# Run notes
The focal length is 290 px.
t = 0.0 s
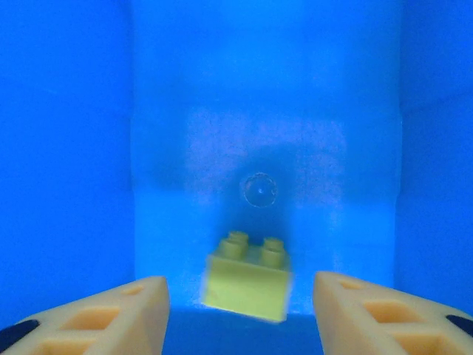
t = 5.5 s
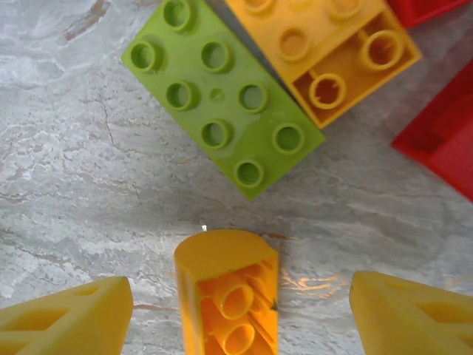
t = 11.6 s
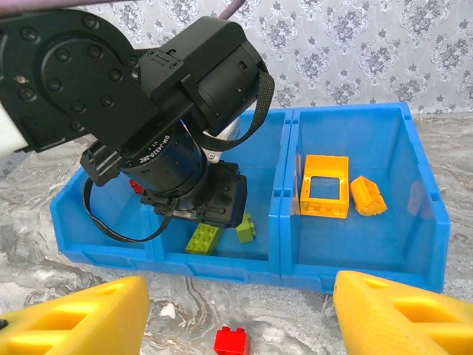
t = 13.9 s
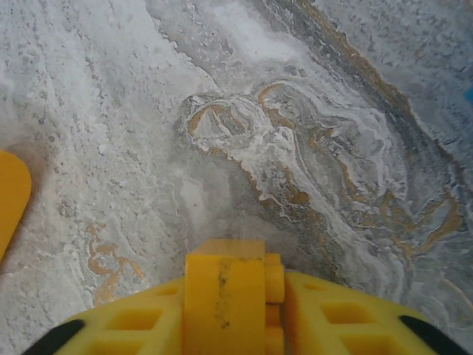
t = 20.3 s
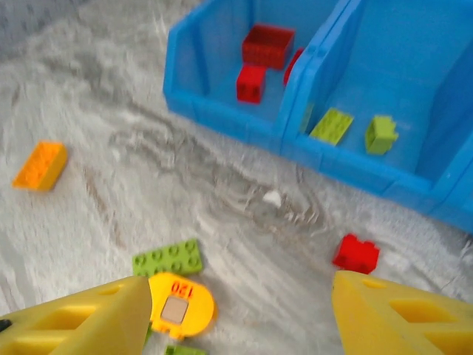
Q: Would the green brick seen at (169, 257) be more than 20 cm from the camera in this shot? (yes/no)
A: Yes
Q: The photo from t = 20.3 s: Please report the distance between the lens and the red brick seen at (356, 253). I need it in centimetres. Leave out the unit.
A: 25
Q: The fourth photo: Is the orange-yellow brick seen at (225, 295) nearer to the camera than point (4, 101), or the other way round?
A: orange-yellow brick seen at (225, 295)
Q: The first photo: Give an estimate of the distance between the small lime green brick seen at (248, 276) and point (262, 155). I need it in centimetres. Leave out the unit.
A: 6
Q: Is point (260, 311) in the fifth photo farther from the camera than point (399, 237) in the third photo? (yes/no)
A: No
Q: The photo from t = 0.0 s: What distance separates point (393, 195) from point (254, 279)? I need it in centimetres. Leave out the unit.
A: 8
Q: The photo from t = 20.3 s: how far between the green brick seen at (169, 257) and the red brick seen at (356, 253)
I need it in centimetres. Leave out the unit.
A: 17
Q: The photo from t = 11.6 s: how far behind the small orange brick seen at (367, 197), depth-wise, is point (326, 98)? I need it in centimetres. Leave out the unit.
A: 20
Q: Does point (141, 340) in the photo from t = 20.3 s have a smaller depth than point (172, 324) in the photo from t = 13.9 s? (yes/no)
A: No
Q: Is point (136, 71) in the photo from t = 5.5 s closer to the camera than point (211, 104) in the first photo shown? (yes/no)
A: Yes
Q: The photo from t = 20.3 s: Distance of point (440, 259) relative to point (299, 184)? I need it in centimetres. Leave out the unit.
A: 15
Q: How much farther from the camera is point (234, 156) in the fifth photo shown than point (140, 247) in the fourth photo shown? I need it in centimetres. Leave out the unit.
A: 25
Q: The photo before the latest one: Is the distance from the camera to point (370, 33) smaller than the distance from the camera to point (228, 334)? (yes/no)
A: No
